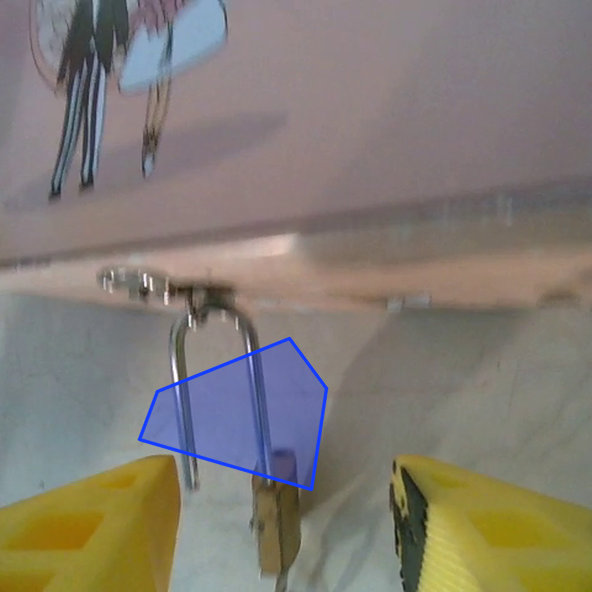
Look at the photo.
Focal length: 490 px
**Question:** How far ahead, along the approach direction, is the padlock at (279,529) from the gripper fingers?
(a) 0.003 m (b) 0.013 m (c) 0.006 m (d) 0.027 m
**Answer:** d

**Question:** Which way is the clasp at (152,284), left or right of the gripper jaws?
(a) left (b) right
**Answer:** a

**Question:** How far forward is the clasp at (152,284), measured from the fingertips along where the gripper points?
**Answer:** 0.030 m

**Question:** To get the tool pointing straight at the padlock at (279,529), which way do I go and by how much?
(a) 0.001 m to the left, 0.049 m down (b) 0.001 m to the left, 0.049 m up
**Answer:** a

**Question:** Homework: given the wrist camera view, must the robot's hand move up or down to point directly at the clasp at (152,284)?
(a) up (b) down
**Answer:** a

